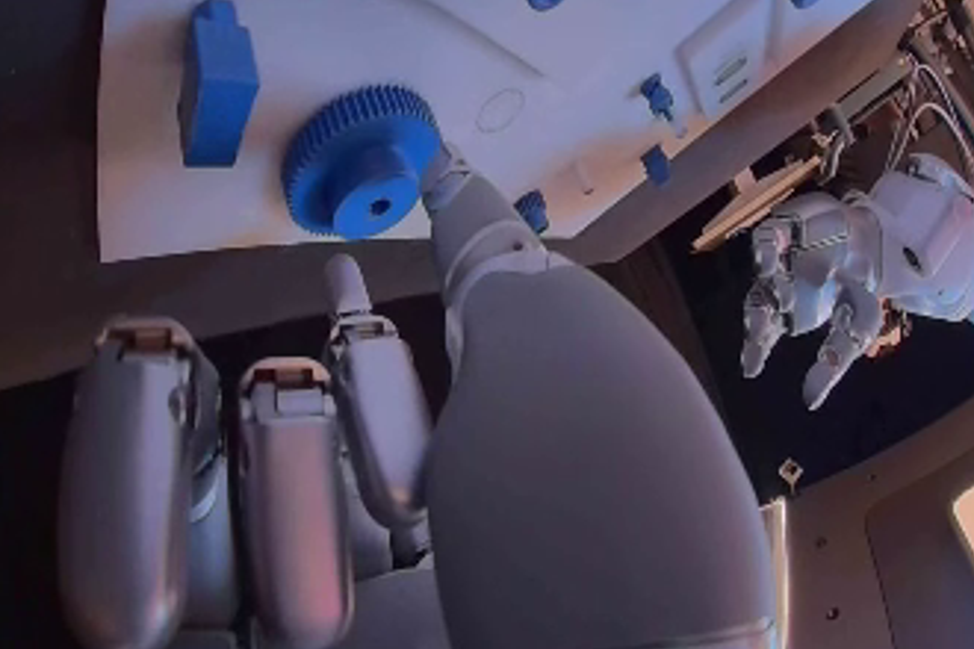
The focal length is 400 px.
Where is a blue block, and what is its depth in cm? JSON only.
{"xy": [216, 78], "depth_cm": 6.2}
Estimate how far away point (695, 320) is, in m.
2.118
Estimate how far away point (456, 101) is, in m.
0.142
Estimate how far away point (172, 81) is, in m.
0.079
